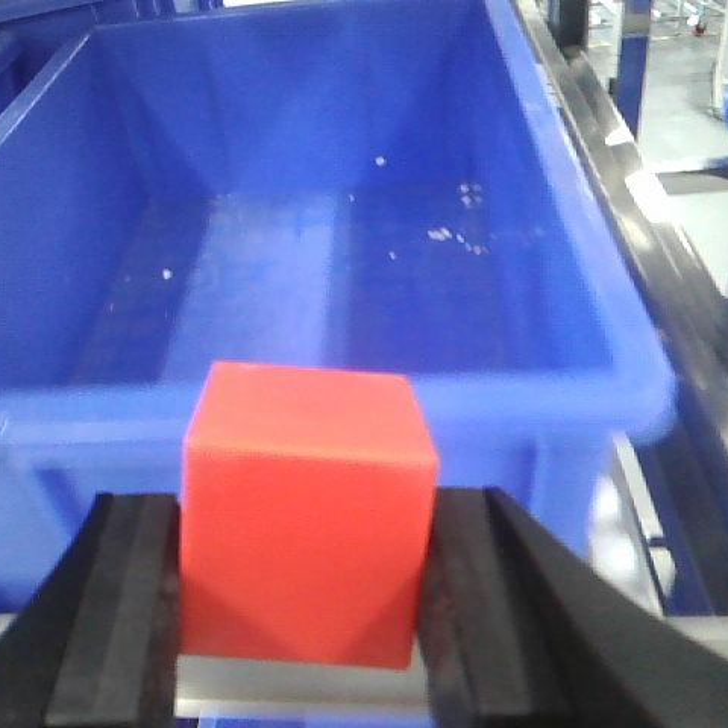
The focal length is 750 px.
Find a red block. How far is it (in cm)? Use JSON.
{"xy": [305, 508], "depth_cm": 10.0}
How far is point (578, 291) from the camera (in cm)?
31.5
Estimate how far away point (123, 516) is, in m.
0.104
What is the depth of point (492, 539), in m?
0.100
